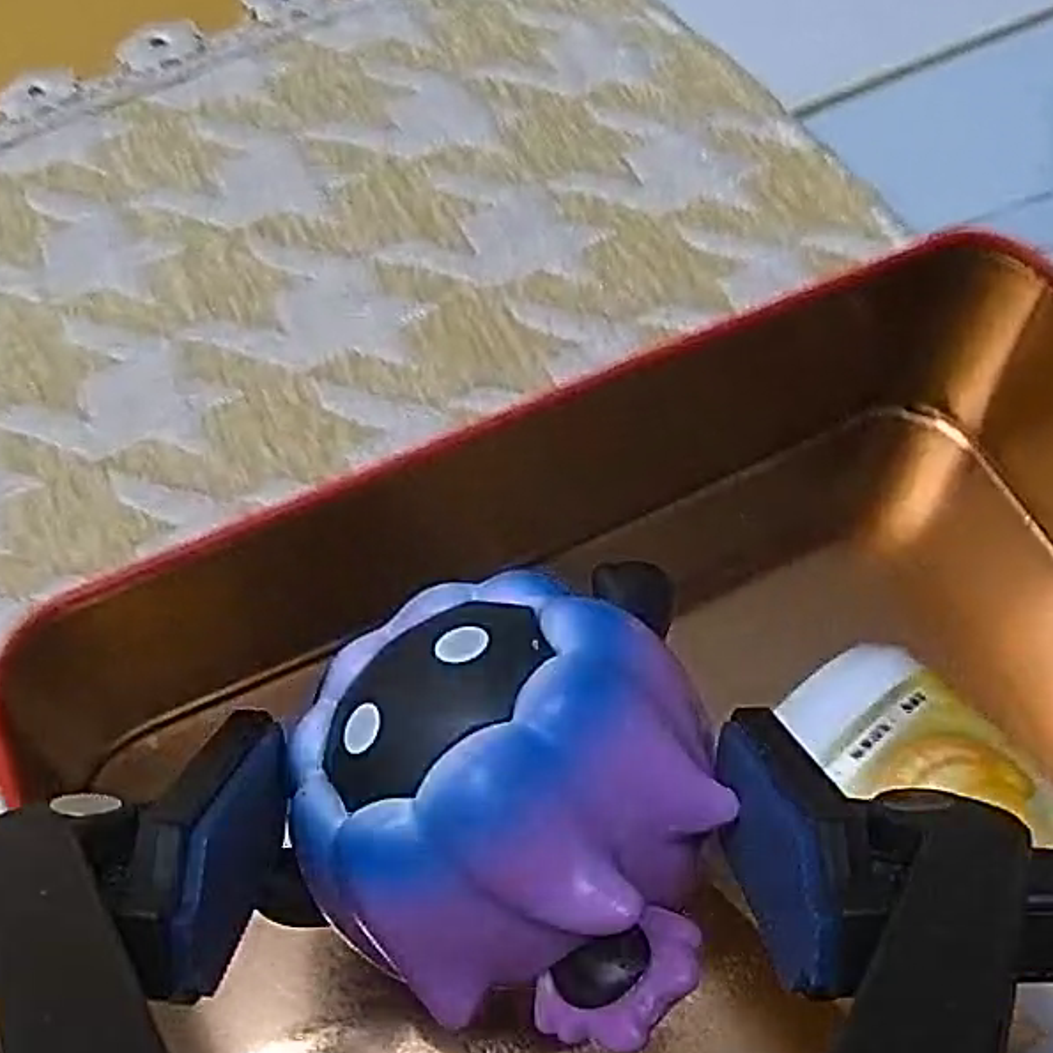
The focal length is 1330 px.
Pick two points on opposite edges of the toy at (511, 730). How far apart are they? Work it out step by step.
Real span ≈ 4.4 cm
Edge pixels: (508, 573), (517, 985)
Apparent span = √((517 − 508)² + (985 − 573)²) = 412 px
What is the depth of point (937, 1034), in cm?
6.8
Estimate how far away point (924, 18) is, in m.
0.35
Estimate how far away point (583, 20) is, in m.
0.34
